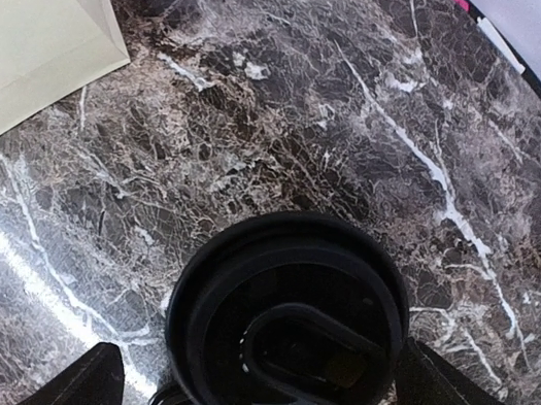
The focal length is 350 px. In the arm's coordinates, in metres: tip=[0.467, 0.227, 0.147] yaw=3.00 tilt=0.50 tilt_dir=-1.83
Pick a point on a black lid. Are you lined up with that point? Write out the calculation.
Black lid: at (289, 321)
Going straight down, the gripper lands at: (257, 354)
Gap right in the picture ≈ 0.009 m
Gap up in the picture ≈ 0.011 m
Picture right, in the arm's axes = (cos(yaw), sin(yaw)) = (cos(3.00), sin(3.00)) = (-0.990, 0.141)
Picture up, in the arm's axes = (-sin(yaw), cos(yaw)) = (-0.141, -0.990)
Move = gap right × picture right + gap up × picture up = 0.009 × (-0.990, 0.141) + 0.011 × (-0.141, -0.990) = (-0.010, -0.010) m
Goal = tip + move = (0.467, 0.227) + (-0.010, -0.010) = (0.457, 0.217) m
Length of the move = √((-0.010)² + (-0.010)²) = 0.014 m
Lined up (within 0.02 m)? 0.014 < 0.02, so yes
